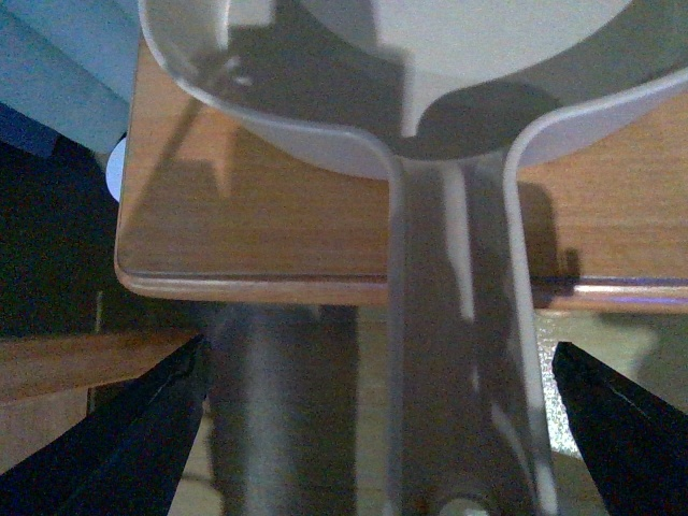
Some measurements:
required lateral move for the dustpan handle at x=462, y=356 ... right
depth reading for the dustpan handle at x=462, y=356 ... 9.7 cm
